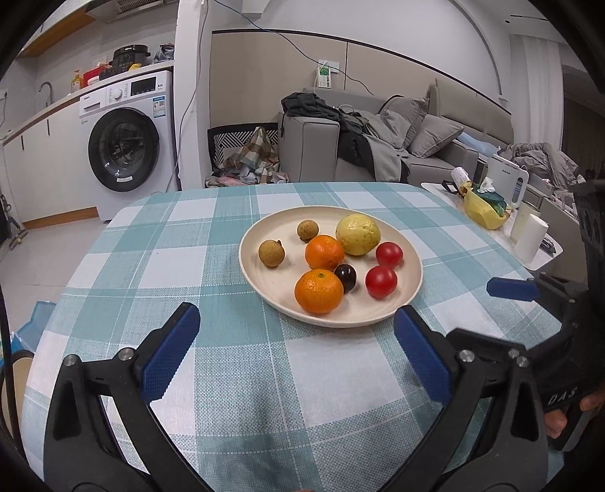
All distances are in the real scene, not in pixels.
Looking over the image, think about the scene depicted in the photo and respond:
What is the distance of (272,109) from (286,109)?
0.684 m

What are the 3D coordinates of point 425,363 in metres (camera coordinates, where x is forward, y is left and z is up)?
(0.075, -0.053, -0.052)

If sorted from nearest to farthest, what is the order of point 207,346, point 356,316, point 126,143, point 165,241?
point 207,346 < point 356,316 < point 165,241 < point 126,143

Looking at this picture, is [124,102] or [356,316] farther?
[124,102]

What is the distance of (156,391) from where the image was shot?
65 mm

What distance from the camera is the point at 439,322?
224mm

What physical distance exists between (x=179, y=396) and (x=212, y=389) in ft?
0.104

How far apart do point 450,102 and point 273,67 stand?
2078 mm

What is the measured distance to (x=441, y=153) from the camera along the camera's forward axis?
5.739ft

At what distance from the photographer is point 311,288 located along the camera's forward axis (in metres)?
0.219

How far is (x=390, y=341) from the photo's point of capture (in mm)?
209

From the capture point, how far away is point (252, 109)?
6.408ft

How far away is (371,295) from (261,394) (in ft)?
0.525

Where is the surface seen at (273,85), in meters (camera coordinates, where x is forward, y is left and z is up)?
(1.848, 0.221, 1.434)

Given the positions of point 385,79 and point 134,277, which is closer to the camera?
point 134,277

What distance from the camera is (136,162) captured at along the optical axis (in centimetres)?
111.7

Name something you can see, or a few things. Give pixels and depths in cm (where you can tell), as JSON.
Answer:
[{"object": "side table", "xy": [545, 254]}, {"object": "cream plate", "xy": [278, 227], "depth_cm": 35.5}, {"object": "dark plum", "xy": [345, 276], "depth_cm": 25.2}, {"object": "grey sofa", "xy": [425, 171], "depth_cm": 148.0}, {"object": "yellow-green guava", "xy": [357, 235], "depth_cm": 29.1}, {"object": "washing machine", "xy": [125, 144], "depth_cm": 103.9}]

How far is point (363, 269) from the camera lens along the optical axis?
0.298 metres
